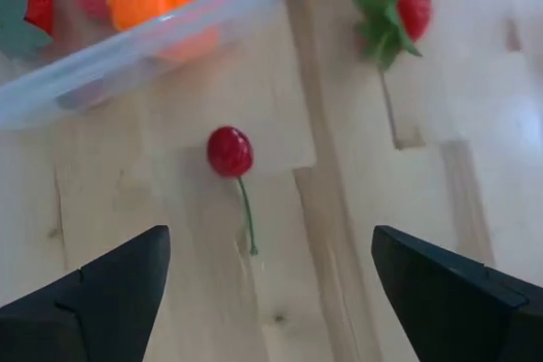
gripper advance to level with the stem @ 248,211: 0.060m.
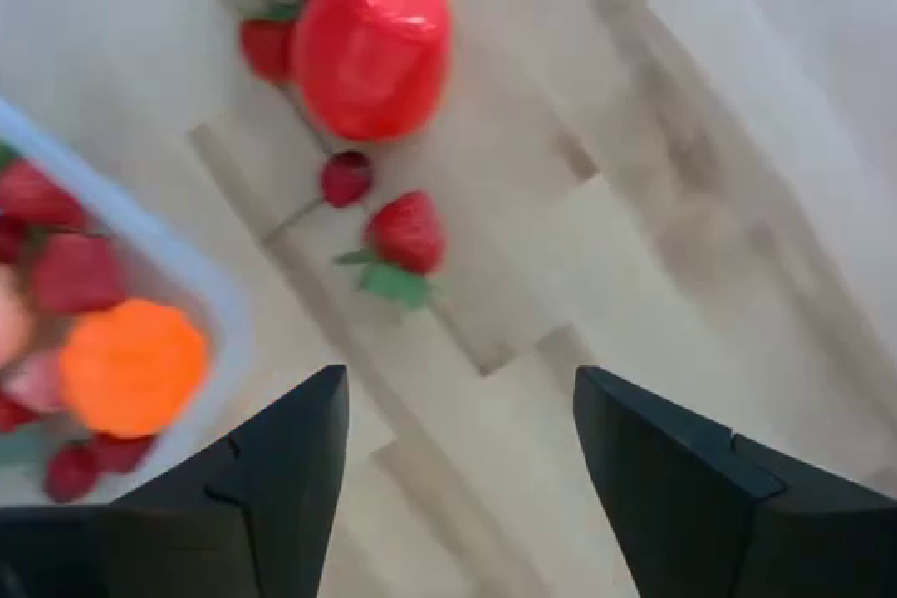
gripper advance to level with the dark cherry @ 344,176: 0.113m.
